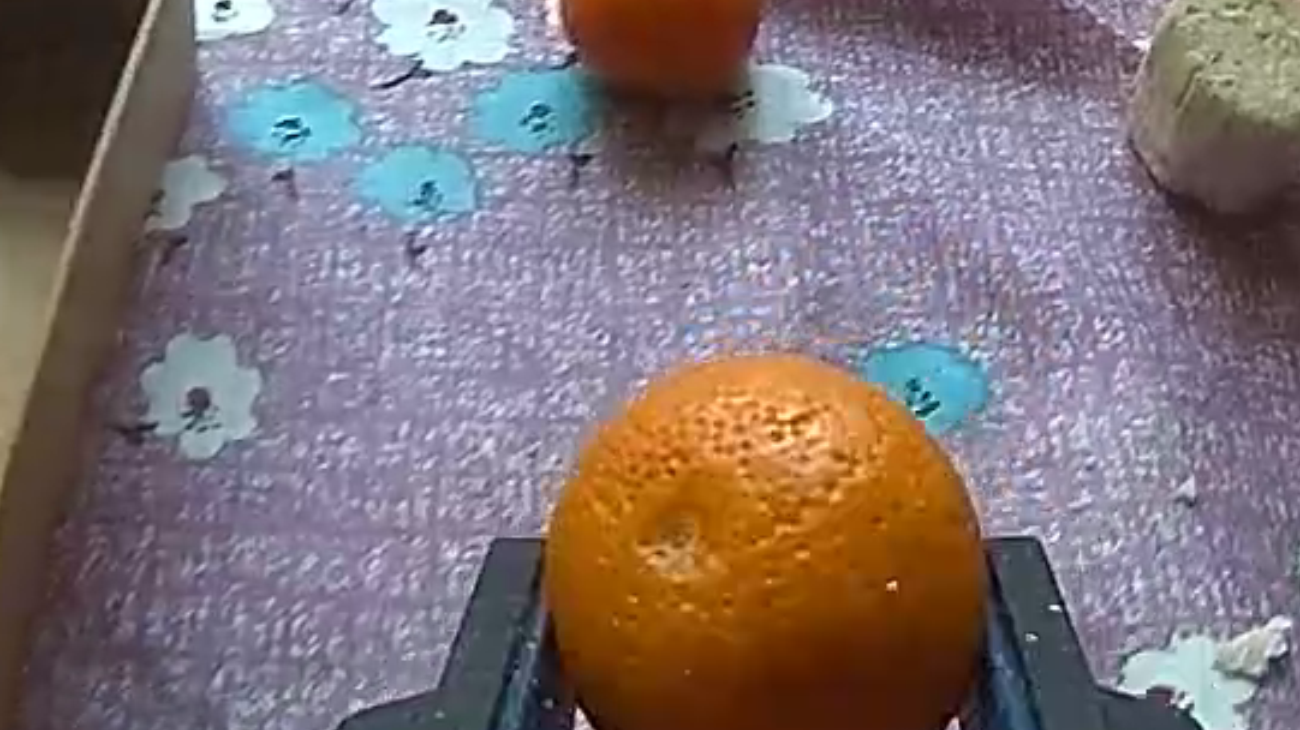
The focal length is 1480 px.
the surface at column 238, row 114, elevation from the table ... 0.0 centimeters.
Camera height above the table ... 17.7 centimeters.
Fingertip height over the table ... 5.7 centimeters.
